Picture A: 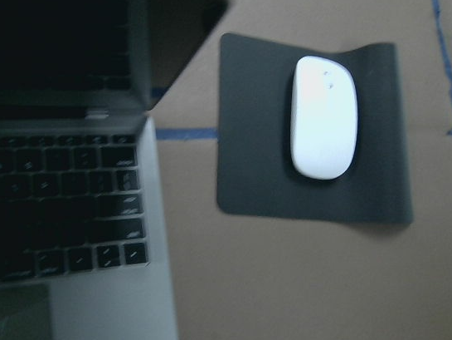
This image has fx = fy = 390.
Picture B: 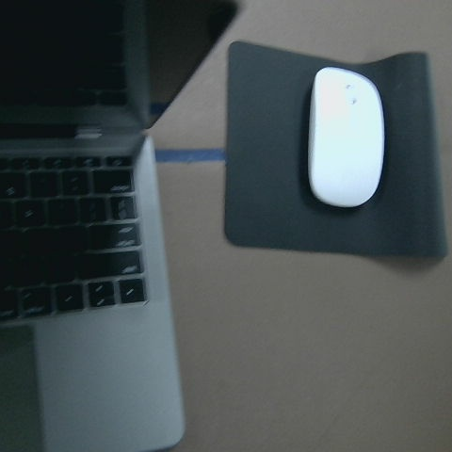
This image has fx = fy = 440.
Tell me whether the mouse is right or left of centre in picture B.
Right.
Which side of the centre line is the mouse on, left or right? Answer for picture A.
Right.
